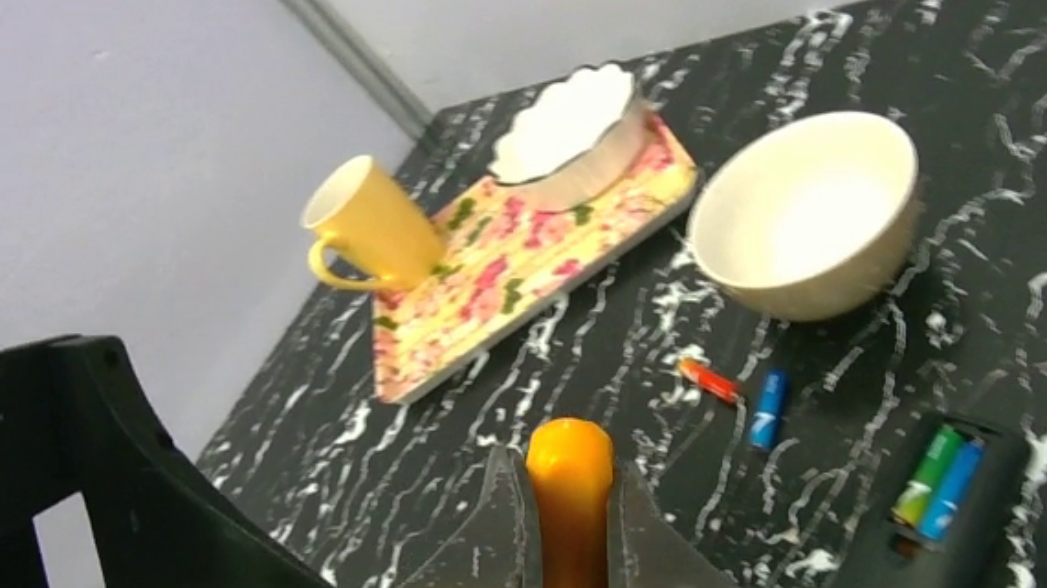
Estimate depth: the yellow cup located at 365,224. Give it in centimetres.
~59.0 cm
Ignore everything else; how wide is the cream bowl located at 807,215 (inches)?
~4.4 in
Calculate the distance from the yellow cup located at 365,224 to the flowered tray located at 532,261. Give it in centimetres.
~14.7 cm
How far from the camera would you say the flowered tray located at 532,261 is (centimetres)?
~56.4 cm
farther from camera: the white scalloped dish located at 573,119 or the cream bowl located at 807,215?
the white scalloped dish
